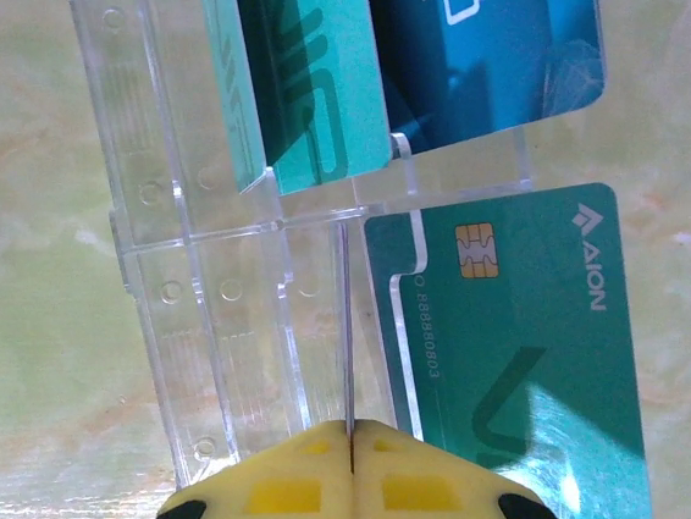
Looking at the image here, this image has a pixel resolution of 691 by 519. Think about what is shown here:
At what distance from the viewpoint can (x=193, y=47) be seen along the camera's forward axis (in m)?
0.169

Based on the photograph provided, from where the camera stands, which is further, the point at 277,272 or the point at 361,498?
the point at 277,272

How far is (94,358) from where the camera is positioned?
0.175m

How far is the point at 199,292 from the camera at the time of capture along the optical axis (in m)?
0.177

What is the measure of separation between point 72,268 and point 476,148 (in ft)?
0.524

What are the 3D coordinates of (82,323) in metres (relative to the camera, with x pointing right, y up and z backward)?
(-0.097, -0.023, -0.173)

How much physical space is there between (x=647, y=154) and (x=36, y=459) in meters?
0.272

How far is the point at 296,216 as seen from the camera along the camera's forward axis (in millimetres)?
180

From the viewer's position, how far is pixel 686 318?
0.681 ft

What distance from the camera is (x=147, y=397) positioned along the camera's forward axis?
7.04 inches

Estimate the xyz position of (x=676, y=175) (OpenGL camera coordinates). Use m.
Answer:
(0.141, 0.036, -0.201)

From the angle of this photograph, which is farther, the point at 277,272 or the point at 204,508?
the point at 277,272

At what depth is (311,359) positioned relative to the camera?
0.609ft

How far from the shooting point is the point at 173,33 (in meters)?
0.168

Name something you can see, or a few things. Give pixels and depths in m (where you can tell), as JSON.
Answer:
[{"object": "rack", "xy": [211, 320], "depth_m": 0.179}, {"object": "credit cards", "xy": [523, 368]}]

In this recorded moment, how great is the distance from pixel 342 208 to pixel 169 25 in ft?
0.295

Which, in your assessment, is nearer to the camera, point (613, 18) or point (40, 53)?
point (40, 53)

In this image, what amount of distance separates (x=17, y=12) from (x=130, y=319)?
11.3 centimetres
